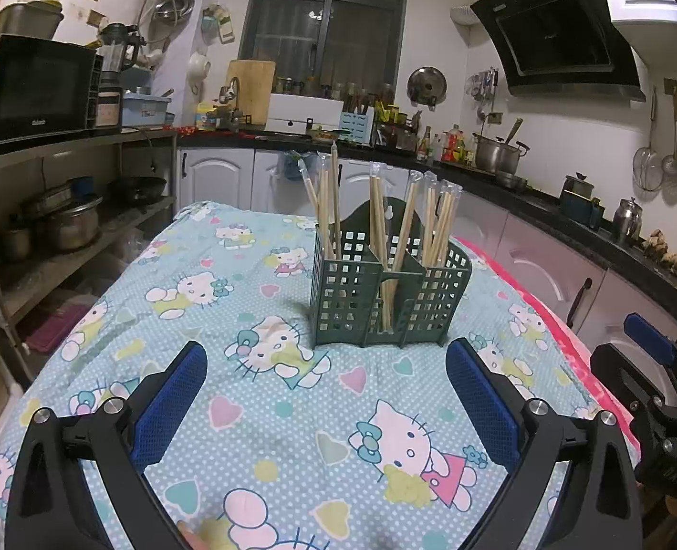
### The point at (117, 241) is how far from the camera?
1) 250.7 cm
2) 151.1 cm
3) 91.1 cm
3) 91.1 cm

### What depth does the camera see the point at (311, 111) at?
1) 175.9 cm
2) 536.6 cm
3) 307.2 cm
1) 175.9 cm

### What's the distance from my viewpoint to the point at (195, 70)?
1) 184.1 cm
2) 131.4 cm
2) 131.4 cm

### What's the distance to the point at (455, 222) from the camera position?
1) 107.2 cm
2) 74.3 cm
1) 107.2 cm

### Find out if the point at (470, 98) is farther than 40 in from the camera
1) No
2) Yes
2) Yes

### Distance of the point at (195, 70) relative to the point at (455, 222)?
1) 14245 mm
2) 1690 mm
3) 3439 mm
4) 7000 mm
2) 1690 mm

